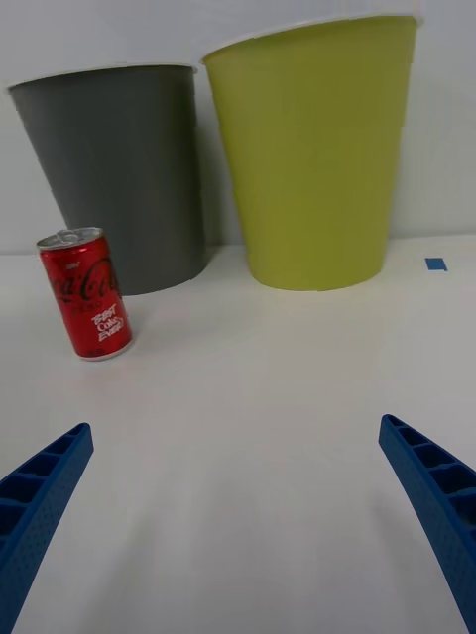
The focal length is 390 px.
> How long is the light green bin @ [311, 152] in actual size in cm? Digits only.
23.4
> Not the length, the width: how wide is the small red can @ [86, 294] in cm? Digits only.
4.9
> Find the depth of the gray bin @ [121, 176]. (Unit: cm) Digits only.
39.4
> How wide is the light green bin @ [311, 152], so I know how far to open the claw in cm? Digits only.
16.7
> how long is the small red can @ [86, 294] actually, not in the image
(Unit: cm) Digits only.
11.1
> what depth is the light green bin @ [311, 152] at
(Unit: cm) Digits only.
33.9
